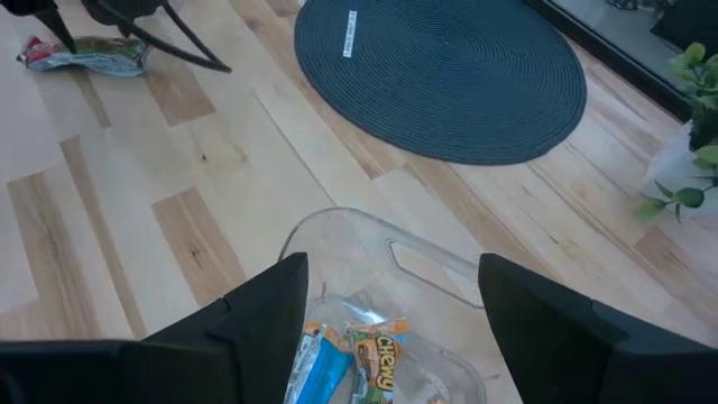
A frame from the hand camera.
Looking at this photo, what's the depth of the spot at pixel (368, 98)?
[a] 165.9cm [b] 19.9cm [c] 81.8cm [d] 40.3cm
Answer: d
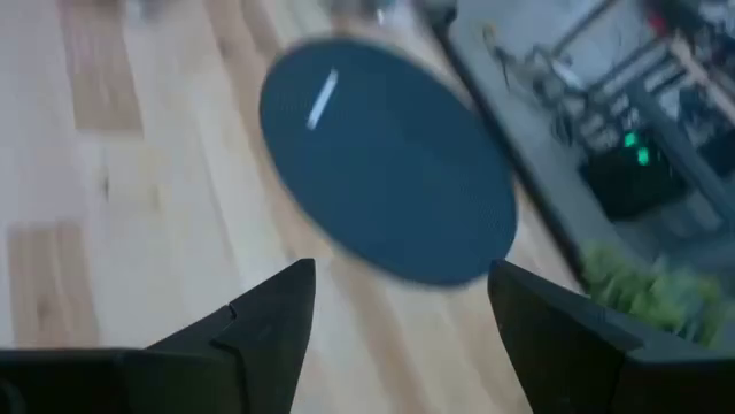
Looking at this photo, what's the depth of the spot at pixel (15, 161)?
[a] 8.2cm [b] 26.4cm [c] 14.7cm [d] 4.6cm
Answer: b
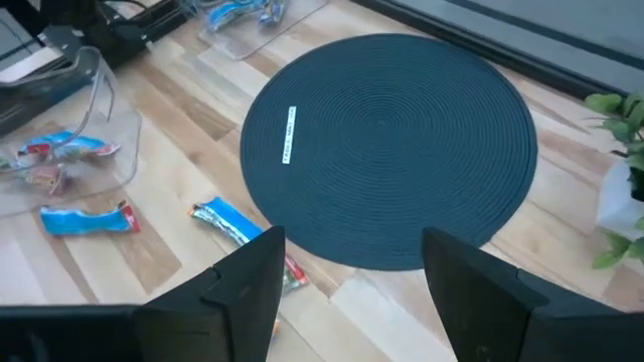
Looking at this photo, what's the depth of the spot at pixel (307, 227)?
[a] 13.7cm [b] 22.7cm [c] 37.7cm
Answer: c
